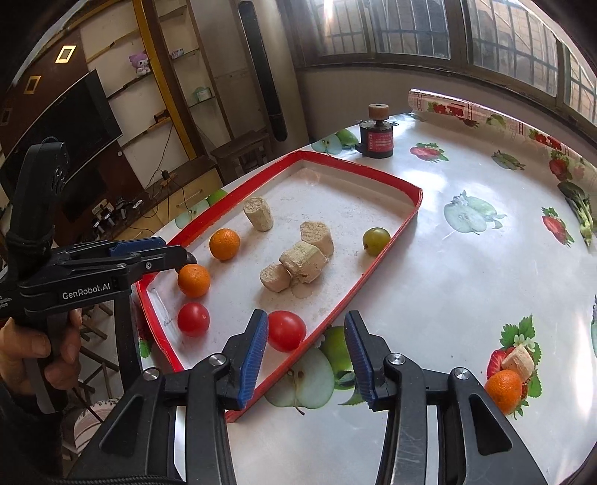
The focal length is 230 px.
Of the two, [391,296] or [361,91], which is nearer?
[391,296]

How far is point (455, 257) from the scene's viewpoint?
0.656 ft

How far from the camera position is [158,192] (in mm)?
1511

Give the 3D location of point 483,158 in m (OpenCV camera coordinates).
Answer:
(0.349, -0.191, 0.315)

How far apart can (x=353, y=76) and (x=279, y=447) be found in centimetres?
187.5

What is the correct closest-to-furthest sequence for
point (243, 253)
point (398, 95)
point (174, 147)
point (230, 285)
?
point (230, 285), point (243, 253), point (398, 95), point (174, 147)

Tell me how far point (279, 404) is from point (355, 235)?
0.591 feet

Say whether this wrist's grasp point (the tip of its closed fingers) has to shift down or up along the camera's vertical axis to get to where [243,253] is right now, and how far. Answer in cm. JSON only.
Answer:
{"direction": "up", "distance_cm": 4.0}

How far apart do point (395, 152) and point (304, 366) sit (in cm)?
37.3

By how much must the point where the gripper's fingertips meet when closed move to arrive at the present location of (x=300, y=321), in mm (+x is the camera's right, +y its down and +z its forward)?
(-4, 13, 44)

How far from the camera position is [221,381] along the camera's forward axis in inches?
2.71

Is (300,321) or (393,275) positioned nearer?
(300,321)

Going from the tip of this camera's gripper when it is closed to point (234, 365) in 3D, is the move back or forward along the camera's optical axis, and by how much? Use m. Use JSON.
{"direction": "back", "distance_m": 0.053}

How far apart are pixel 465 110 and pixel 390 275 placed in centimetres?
44.5

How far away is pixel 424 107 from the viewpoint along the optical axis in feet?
1.296

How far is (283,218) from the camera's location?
0.279 meters

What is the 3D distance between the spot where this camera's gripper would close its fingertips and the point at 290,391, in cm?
7.2

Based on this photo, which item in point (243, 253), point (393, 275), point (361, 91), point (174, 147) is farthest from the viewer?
point (174, 147)

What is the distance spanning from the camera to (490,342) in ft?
0.451

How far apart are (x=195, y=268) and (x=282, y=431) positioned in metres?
0.170

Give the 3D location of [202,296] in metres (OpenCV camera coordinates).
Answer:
(-0.108, 0.041, 0.224)

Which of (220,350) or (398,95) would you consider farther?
(398,95)

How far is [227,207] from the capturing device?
0.955 feet

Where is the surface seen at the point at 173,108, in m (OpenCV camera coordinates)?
(-1.066, -1.208, 1.359)

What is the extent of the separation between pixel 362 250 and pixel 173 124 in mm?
2018

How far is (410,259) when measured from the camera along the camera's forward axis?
0.212m

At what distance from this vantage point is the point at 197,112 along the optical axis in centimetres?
149.6
